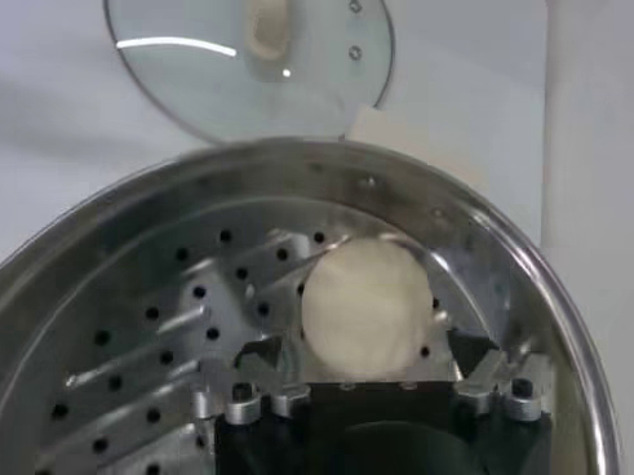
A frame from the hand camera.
Measured from the camera, the steamer floor at pixel (x=150, y=373) is 22 cm away.
The straight-line distance between the spot at (x=318, y=227) and the steamer floor at pixel (x=150, y=373) is 12 cm.
distance from the spot at (x=486, y=380) to the spot at (x=17, y=43) is roughly 44 cm
The spot at (x=140, y=341) appears at a camera distance of 22 cm.
From the lens, the spot at (x=17, y=43) is about 38 cm away.
Relative to the camera, the spot at (x=351, y=398) sits at a depth of 15 cm.
